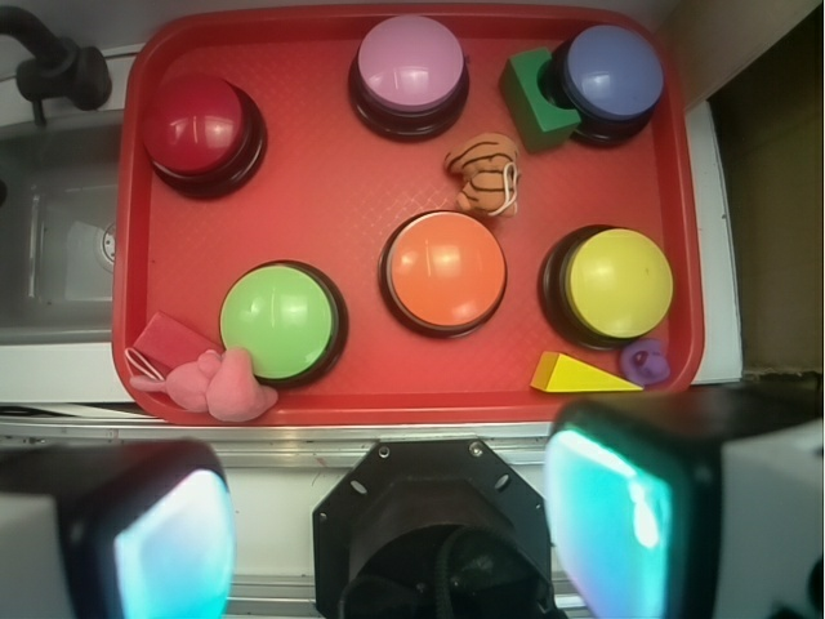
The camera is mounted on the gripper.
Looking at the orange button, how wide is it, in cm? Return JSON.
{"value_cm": 7.9}

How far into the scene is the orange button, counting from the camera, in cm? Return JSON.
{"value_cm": 26.4}

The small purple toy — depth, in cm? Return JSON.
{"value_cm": 28.7}

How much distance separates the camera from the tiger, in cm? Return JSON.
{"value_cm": 27.0}

